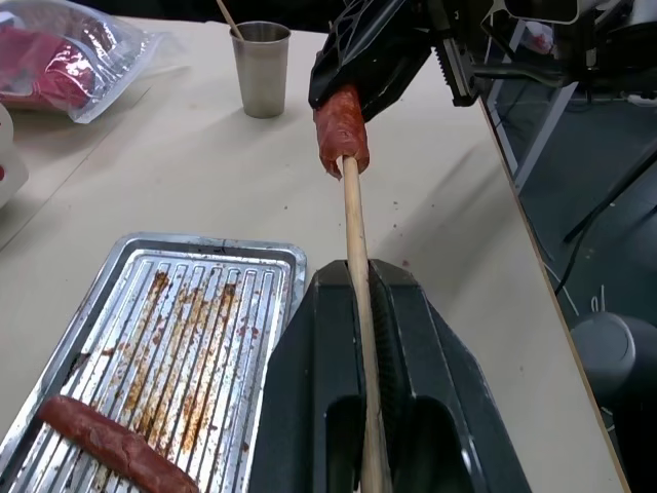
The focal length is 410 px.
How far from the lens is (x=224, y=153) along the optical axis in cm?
39.6

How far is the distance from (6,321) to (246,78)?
312mm

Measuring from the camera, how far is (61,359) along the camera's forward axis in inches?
8.89

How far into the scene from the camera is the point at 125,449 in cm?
18.7

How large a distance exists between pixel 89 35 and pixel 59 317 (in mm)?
311

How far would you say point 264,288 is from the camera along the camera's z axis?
0.896ft

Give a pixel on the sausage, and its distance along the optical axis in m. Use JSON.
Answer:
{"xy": [341, 127], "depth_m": 0.141}

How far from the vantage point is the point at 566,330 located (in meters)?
0.27

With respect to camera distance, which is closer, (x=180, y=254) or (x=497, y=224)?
(x=180, y=254)

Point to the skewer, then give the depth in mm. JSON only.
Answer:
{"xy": [354, 236], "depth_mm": 102}

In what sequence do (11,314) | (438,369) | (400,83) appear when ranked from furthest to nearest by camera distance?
(11,314), (400,83), (438,369)

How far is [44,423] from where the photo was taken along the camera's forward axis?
0.20 m

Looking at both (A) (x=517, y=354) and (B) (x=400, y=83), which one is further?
(A) (x=517, y=354)

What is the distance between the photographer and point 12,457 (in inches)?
7.42

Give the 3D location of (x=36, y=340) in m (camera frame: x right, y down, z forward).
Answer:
(-0.173, 0.055, 0.236)

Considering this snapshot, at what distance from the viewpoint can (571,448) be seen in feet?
0.71

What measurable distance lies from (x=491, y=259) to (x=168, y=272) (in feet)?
0.80

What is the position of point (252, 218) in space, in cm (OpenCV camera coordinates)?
(-6.0, -2.5, 32.7)

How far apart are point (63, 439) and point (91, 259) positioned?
0.13 meters
